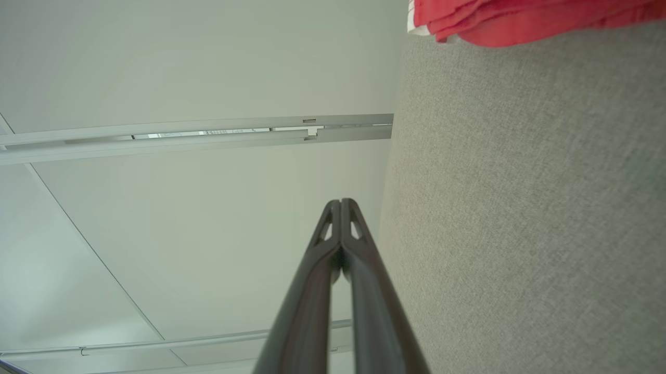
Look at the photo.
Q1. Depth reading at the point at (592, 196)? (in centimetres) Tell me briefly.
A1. It's roughly 11.3cm from the lens.

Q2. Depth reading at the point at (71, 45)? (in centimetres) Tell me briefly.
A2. It's roughly 47.6cm from the lens.

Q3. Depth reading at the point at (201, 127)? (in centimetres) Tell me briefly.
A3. It's roughly 59.8cm from the lens.

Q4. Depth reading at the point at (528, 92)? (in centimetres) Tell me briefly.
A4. It's roughly 14.3cm from the lens.

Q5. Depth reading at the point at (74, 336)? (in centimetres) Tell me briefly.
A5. It's roughly 90.9cm from the lens.

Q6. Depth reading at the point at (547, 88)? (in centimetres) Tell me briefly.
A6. It's roughly 13.1cm from the lens.

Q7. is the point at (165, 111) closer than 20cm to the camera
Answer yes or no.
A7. no

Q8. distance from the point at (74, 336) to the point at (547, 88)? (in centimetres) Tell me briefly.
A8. Close to 147.6cm.

